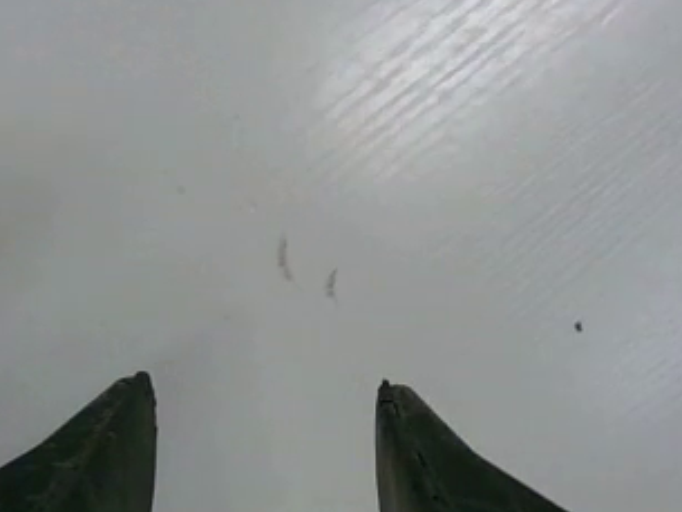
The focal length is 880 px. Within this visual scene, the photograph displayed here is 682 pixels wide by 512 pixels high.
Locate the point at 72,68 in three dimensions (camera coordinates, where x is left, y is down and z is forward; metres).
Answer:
(0.077, -0.054, 0.250)

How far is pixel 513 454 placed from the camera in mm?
282

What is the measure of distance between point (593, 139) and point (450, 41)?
5.4 cm

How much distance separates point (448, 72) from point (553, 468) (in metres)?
0.131

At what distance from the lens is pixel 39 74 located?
0.249 meters

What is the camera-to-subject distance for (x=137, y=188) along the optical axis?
0.841 feet

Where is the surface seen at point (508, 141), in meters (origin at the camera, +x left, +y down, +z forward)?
(-0.051, -0.034, 0.271)

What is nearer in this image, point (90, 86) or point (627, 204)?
point (90, 86)

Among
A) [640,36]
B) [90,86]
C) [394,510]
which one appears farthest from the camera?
[640,36]

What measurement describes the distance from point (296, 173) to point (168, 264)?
0.047 metres

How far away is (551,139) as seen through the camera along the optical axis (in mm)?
272

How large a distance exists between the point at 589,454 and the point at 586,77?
4.74 inches

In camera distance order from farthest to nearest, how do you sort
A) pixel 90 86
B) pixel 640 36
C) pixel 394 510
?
pixel 640 36 → pixel 90 86 → pixel 394 510

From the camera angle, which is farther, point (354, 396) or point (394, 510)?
point (354, 396)

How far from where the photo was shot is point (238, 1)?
10.02 inches

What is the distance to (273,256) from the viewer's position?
0.867 feet

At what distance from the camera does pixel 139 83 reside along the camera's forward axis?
9.97 inches

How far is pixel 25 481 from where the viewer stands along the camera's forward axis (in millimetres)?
95

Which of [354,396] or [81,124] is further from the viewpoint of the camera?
[354,396]

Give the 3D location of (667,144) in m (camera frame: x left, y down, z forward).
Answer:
(-0.101, -0.035, 0.277)

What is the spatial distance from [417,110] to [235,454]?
0.390 ft

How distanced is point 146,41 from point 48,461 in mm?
174

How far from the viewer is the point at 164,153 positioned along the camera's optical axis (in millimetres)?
256
